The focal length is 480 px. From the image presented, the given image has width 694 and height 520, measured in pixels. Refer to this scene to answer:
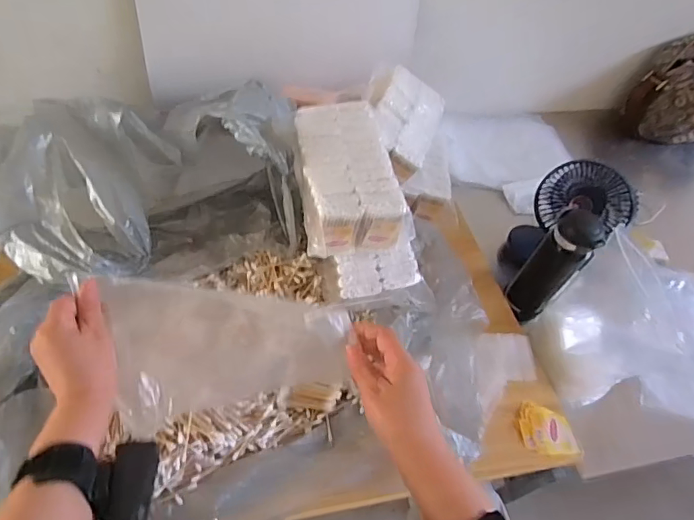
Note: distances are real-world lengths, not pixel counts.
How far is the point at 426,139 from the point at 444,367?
0.37 meters

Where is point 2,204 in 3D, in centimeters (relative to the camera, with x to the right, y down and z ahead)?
(-43.3, -7.0, 57.8)

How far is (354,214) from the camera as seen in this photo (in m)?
0.59

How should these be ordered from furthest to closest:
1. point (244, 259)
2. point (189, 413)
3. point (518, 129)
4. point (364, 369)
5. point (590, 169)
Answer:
1. point (518, 129)
2. point (590, 169)
3. point (244, 259)
4. point (189, 413)
5. point (364, 369)

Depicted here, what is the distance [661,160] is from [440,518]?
125.7 cm

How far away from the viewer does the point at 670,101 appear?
3.922 ft

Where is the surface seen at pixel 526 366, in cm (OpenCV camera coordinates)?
(26.2, 15.7, 73.6)

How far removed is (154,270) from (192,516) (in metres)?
0.32

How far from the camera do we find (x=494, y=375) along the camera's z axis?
68.5cm

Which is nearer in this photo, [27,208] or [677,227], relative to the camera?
[27,208]

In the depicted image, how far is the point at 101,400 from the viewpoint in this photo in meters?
0.42

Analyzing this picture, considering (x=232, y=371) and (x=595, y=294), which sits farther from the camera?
(x=595, y=294)

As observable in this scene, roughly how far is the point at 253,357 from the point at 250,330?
36 millimetres

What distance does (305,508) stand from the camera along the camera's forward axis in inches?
22.77

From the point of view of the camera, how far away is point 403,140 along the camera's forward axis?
76.8 cm

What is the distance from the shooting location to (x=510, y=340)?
736mm

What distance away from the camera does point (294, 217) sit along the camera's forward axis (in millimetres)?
656

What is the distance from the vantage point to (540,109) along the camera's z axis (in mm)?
1456

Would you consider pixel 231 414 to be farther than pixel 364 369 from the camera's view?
Yes

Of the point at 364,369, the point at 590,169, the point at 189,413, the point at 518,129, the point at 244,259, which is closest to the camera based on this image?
the point at 364,369

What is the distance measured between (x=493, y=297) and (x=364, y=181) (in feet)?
1.13

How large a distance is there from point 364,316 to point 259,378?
0.17m

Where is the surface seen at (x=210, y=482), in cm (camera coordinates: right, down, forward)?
(-16.1, 26.2, 56.1)
